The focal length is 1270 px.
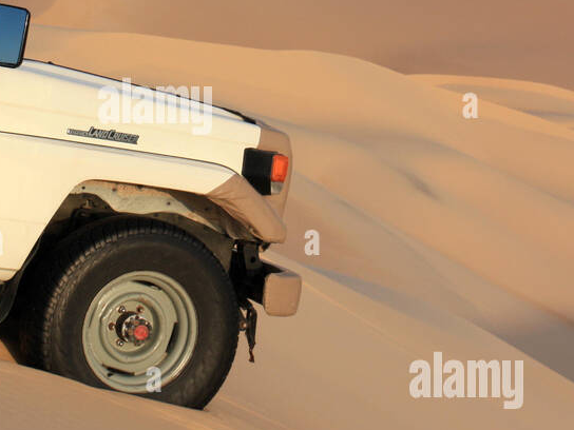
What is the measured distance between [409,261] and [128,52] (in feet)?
16.5

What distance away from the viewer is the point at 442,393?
7829mm

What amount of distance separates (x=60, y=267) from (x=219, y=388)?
121cm

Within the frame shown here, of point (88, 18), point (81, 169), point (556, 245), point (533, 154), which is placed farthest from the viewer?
point (88, 18)

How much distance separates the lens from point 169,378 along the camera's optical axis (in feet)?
18.8

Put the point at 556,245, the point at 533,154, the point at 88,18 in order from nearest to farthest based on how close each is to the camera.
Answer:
the point at 556,245, the point at 533,154, the point at 88,18

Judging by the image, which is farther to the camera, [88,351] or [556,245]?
[556,245]

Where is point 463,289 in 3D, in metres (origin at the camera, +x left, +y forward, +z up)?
(-1.42, 10.57, -0.60)

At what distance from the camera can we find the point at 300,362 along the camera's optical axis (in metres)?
7.62

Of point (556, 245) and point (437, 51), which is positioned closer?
point (556, 245)

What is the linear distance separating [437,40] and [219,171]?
57.1 feet

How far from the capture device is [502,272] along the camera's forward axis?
1118 cm

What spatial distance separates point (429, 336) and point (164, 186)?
363cm

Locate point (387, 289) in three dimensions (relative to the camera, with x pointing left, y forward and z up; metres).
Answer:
(-0.75, 9.78, -0.56)

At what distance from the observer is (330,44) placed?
72.9ft

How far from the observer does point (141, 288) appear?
5645 millimetres

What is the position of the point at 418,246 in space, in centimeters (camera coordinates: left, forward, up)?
(-112, 1110, -26)

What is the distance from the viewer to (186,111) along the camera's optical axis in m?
5.76

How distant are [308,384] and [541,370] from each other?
2.09 metres

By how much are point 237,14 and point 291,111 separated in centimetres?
916

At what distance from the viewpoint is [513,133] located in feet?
47.7

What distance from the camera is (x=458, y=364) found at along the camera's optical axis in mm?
8351

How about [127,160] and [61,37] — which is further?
[61,37]
